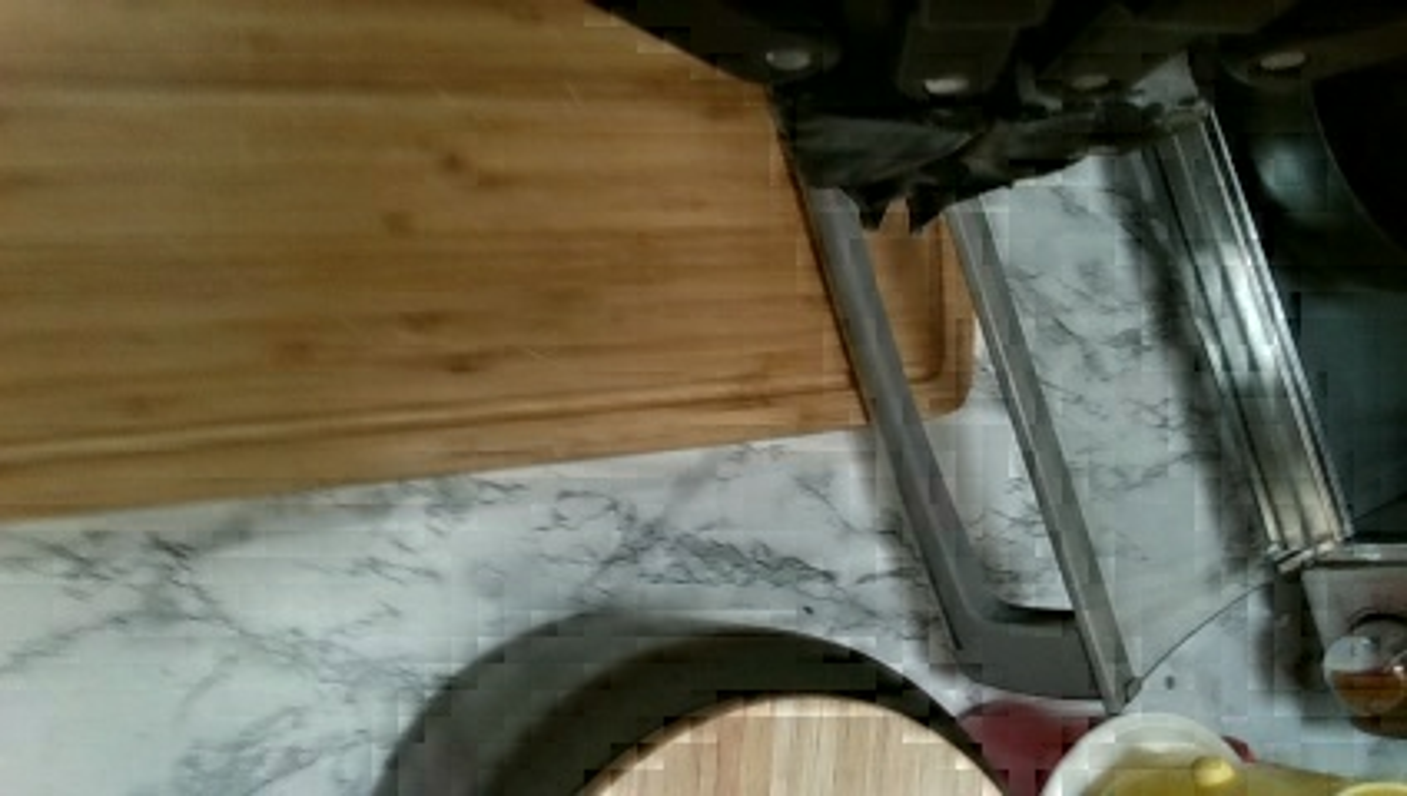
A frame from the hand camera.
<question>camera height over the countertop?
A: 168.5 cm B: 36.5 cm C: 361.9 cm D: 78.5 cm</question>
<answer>B</answer>
